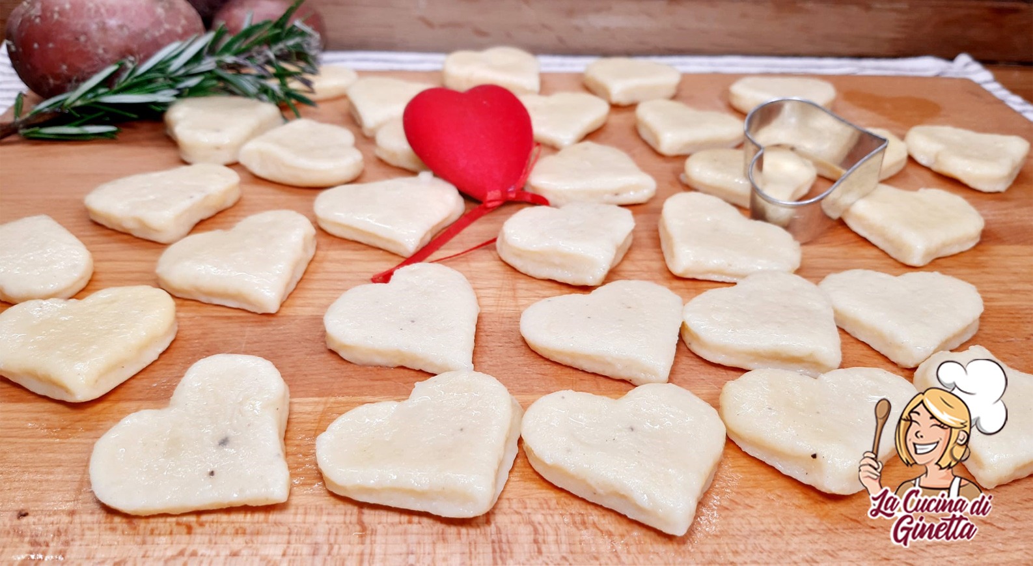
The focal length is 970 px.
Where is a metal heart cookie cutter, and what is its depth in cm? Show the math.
Position in the image: (817, 148)
Edges: (747, 116), (860, 197)
Apparent size = sqrt((860 - 747)**2 + (197 - 116)**2) = 139 px
Physical size ~ 5.5 cm
Distance from the camera = focal length * physical size / apparent size = 970 * 5.5 / 139 = 38.4 cm
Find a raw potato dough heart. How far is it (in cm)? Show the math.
Position in the image: (426, 447)
Edges: (320, 468), (519, 428)
Apparent size = sqrt((519 - 320)**2 + (468 - 428)**2) = 203 px
Physical size ~ 5.3 cm
Distance from the camera = focal length * physical size / apparent size = 970 * 5.3 / 203 = 25.3 cm
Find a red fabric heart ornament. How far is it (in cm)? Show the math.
Position in the image: (470, 151)
Edges: (450, 256), (485, 84)
Apparent size = sqrt((485 - 450)**2 + (256 - 84)**2) = 176 px
Physical size ~ 6.6 cm
Distance from the camera = focal length * physical size / apparent size = 970 * 6.6 / 176 = 36.4 cm
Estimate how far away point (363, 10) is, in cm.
49.1
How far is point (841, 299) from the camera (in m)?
0.313
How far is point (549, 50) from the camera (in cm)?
51.0
